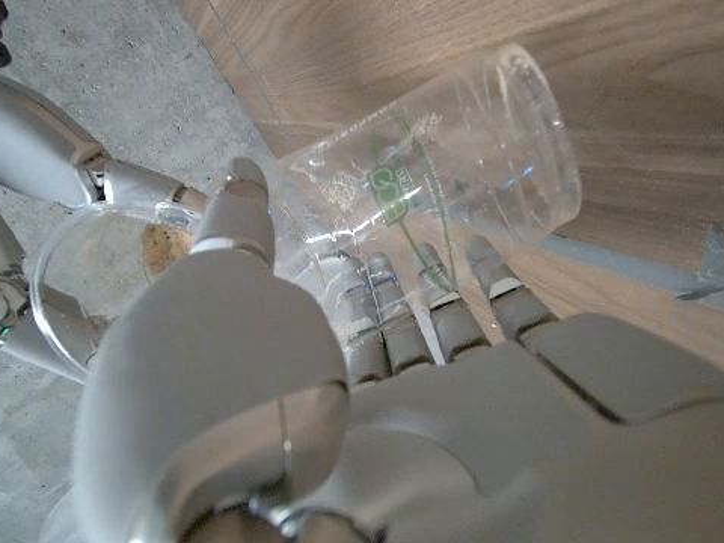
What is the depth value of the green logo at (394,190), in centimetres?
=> 12 centimetres
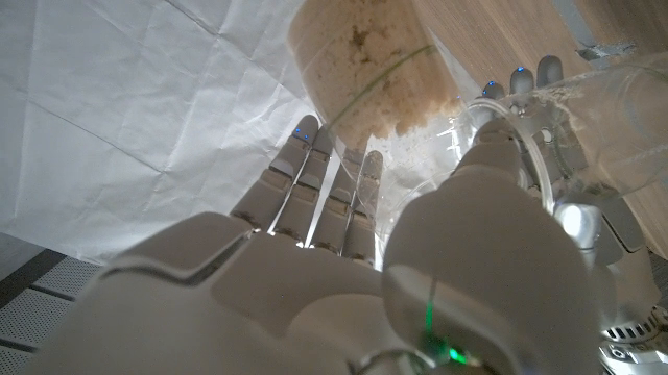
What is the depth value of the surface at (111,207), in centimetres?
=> 54 centimetres
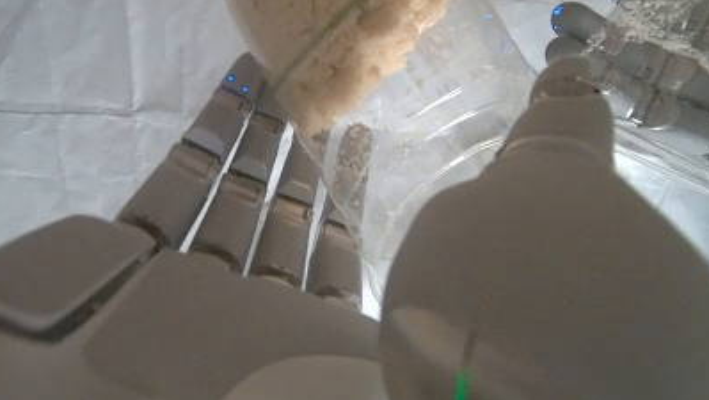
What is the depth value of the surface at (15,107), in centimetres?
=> 46 centimetres
